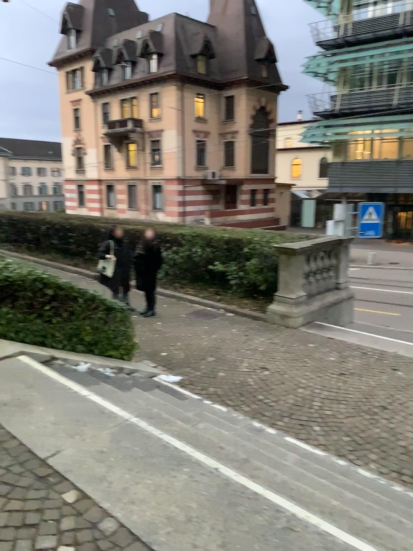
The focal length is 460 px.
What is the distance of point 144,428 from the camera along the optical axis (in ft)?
9.77

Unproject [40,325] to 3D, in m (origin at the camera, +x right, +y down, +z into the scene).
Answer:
(-1.80, 0.61, 4.99)

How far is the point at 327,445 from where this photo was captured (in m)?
4.22

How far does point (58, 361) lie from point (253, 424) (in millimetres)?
1907

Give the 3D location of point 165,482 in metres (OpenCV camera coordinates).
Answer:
(-0.22, 1.15, 2.48)

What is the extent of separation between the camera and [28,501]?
7.59 feet

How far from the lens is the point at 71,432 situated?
297 centimetres

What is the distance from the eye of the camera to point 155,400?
12.4 ft

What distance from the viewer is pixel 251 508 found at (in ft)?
7.54

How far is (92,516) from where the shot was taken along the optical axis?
2.23 metres

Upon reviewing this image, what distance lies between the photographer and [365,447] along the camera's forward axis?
14.1 feet

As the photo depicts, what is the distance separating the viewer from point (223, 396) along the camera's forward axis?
16.2 feet

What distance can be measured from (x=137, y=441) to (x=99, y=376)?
1273 millimetres

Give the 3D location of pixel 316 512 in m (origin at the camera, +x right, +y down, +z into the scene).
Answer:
(0.57, 1.24, 2.34)
